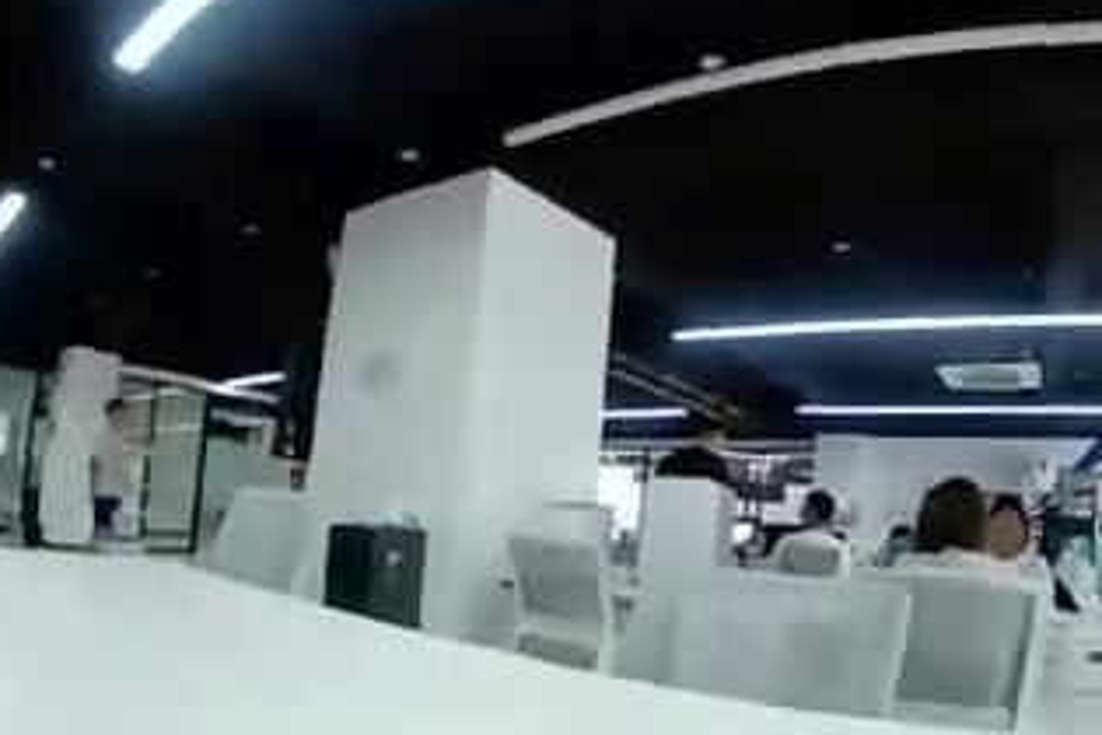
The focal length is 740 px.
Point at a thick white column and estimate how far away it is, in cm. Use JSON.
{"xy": [467, 348], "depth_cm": 310.3}
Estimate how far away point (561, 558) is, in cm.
271.7
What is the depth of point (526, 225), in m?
3.38
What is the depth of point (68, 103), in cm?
294.2
